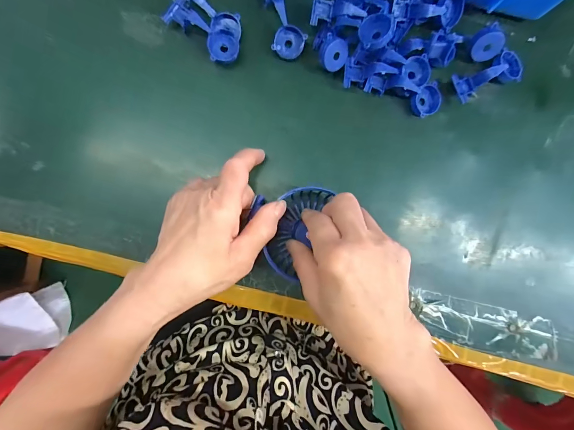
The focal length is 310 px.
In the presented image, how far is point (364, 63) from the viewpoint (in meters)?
0.302

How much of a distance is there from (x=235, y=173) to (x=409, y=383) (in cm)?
20.5

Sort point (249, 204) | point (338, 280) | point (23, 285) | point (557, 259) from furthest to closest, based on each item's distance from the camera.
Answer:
point (23, 285)
point (557, 259)
point (249, 204)
point (338, 280)

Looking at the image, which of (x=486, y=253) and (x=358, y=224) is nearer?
(x=358, y=224)

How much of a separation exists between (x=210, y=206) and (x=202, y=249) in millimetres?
32

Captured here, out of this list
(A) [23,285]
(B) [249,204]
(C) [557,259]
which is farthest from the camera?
(A) [23,285]

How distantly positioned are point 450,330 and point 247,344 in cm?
21.5

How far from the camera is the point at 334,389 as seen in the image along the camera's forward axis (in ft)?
1.014

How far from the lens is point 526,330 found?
12.40 inches

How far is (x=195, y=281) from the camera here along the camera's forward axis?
8.93 inches

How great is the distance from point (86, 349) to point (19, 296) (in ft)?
2.672

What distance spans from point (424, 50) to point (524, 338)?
0.998 ft

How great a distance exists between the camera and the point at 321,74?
0.311 meters

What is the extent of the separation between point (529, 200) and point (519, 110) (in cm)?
9.2

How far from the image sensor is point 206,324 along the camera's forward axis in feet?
1.281

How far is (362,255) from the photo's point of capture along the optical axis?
221 mm

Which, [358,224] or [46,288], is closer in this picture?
[358,224]

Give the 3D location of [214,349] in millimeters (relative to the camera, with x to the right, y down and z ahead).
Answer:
(-81, 151, 343)

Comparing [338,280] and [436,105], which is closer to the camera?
[338,280]

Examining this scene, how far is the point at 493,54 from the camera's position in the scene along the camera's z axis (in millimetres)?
295

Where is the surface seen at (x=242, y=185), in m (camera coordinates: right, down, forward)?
(-0.036, -0.023, 0.248)

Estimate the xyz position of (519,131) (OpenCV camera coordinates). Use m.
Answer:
(0.235, -0.085, 0.311)

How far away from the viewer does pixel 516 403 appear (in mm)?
748
